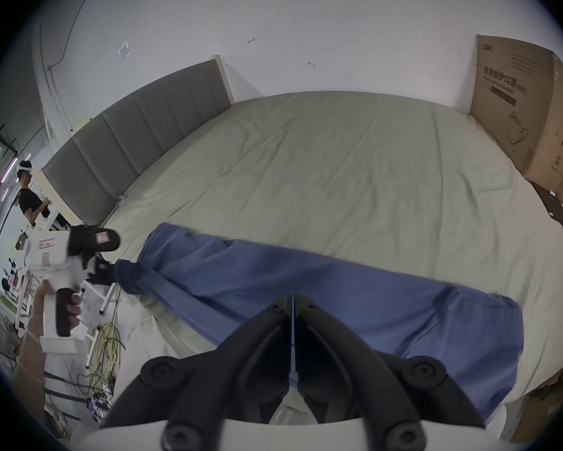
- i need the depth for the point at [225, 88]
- 954 mm
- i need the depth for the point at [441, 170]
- 300 mm
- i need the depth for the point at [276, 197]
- 344 mm
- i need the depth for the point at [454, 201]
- 246 mm
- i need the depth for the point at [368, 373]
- 42 mm
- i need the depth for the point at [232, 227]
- 321 mm
